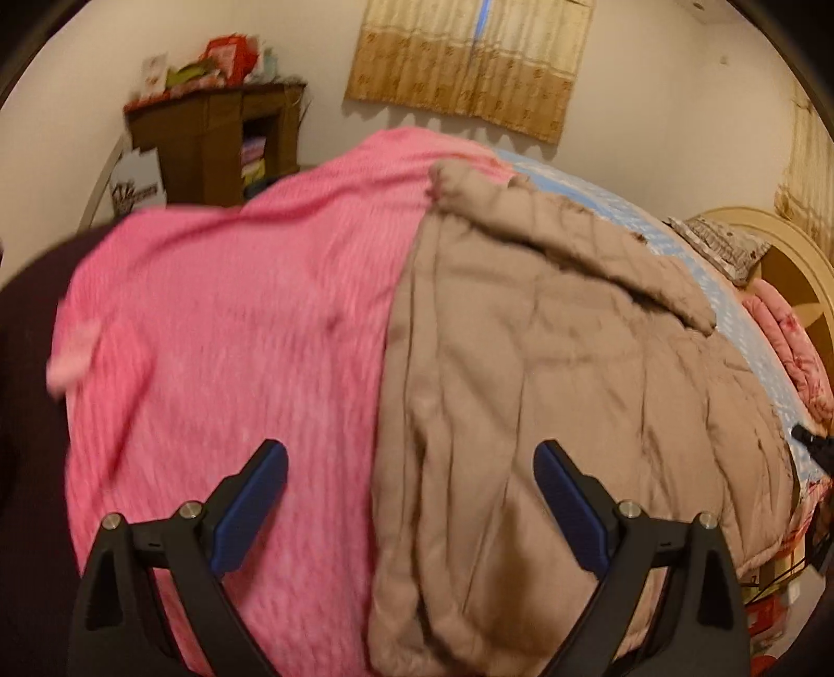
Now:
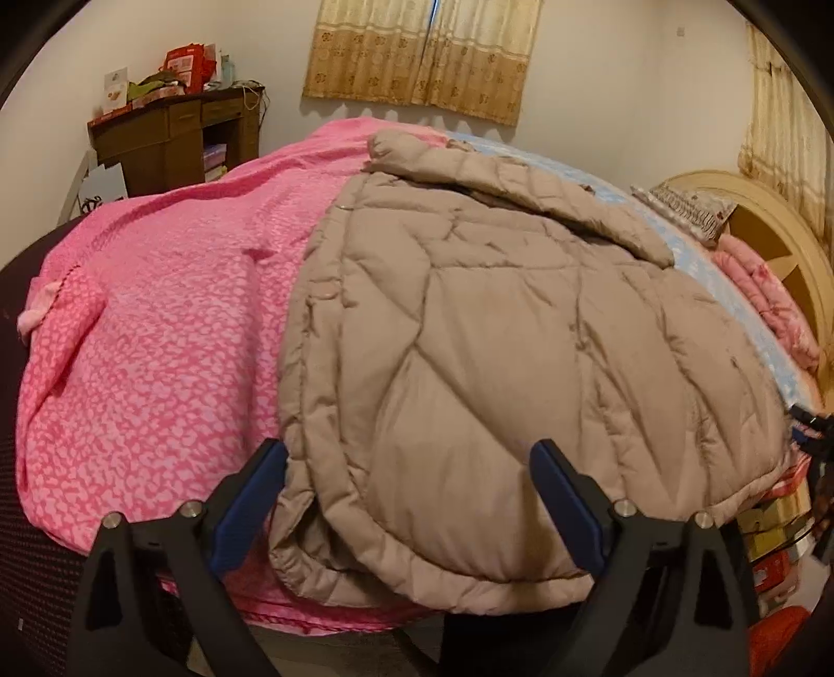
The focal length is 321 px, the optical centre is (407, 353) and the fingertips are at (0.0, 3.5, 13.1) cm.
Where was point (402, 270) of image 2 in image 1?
[501, 375]
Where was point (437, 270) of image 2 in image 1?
[530, 371]
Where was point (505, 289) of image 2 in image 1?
[588, 394]
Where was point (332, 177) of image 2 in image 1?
[395, 213]
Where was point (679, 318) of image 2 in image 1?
[719, 402]
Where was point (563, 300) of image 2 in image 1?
[632, 401]
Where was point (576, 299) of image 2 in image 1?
[642, 398]
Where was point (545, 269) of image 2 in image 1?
[618, 362]
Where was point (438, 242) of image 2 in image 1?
[526, 331]
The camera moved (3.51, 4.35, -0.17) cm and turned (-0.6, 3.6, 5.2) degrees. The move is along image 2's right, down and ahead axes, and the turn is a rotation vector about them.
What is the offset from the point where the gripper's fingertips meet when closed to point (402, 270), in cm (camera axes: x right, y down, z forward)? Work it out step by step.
In image 1: (501, 375)
Lens distortion: small
Corrected for the turn = (501, 375) rotated by (0.6, -3.6, -5.2) degrees = (481, 364)
Parallax in y = 364 − 270 = 94 px
Pixels from centre = 364 − 353 = 11 px
Depth = (focal length × move down − pixels from centre × move ahead) / parallax = (321 × 4.35 − 11 × (-0.17)) / 94 = (1396.35 − (-1.87)) / 94 = 1398.22 / 94 = 14.9 cm
Right of the camera ≈ -0.2 cm
Down from the camera ≈ -4.0 cm
From the fingertips = (right, down, depth) − fingertips = (-0.2, -4.0, 14.9) − (0.0, 3.5, 13.1) = (-0.2, -7.5, 1.8) cm
Between the fingers? no
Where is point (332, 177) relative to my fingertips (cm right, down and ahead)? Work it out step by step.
In image 1: (395, 213)
Lens distortion: too large to triangulate
Estimated depth ≈ 27.9 cm
Right of the camera ≈ -7.4 cm
Down from the camera ≈ -17.6 cm
From the fingertips = (right, down, depth) − fingertips = (-7.4, -17.6, 27.9) − (0.0, 3.5, 13.1) = (-7.4, -21.1, 14.8) cm
Between the fingers? no
